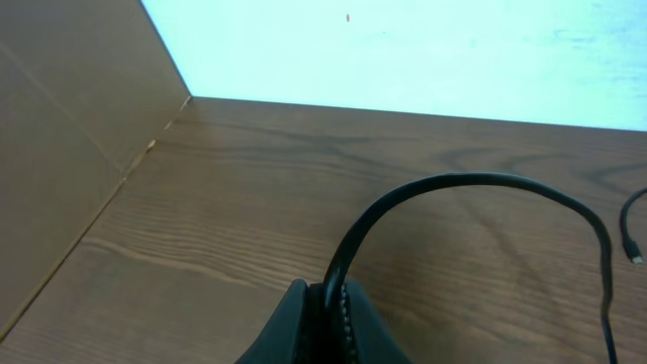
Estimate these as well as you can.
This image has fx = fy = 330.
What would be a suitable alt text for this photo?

A black cable arches over a brown wood-grained surface, with the tip of another cable at the right edge and a bright panel behind.

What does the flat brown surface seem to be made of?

Wood or wood-look laminate

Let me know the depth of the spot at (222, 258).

Approximately 0.451m

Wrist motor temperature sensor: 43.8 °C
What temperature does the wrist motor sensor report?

The wrist motor sensor reports 43.8 °C.

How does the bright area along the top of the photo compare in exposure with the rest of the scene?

It is much brighter and looks washed out, while the rest of the scene is fairly dim.

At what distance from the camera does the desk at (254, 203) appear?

Approximately 0.502m

